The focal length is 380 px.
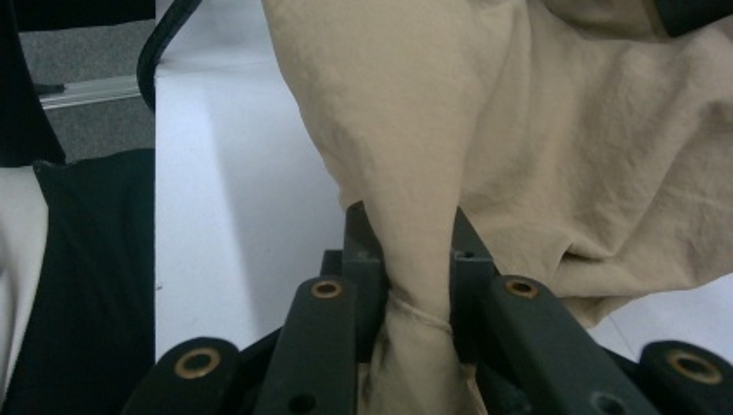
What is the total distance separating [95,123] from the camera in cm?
108.0

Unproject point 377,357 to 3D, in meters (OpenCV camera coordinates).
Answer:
(0.002, 0.030, 0.075)

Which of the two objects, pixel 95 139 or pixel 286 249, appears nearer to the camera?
pixel 286 249

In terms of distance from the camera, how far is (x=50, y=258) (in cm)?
24.8

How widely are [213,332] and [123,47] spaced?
142.2 cm

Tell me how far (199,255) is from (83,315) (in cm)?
12.2

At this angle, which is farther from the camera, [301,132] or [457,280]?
[301,132]

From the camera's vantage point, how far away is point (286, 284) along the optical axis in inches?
7.03

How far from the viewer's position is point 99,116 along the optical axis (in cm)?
109.6

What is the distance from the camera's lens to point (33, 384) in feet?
0.690

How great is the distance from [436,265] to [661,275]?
0.106 metres

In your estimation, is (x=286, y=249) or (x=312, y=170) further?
(x=312, y=170)

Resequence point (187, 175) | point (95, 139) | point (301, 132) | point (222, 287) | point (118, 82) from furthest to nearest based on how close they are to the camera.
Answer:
point (118, 82) → point (95, 139) → point (301, 132) → point (187, 175) → point (222, 287)

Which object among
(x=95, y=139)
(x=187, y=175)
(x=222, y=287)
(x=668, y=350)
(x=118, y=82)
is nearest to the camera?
(x=668, y=350)

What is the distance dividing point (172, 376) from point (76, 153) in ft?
4.069

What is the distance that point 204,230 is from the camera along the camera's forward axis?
0.190 m

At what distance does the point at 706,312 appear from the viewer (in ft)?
0.604

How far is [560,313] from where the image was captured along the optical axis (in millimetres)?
64

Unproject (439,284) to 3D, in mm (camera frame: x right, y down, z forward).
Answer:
(15, 16, 77)

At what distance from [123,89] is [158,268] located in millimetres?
1228

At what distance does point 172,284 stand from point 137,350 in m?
0.103

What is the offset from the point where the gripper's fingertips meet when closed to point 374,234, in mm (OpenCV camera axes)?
(-7, 0, -26)

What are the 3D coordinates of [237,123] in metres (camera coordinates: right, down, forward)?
(-0.078, -0.051, 0.230)

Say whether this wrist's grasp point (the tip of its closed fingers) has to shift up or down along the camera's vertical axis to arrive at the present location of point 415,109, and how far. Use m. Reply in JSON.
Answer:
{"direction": "up", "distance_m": 0.029}

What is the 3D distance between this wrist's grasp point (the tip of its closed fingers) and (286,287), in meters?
0.086

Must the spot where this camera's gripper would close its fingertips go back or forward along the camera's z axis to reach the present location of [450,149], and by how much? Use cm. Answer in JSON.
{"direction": "back", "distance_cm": 2.7}

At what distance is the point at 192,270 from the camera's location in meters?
0.179
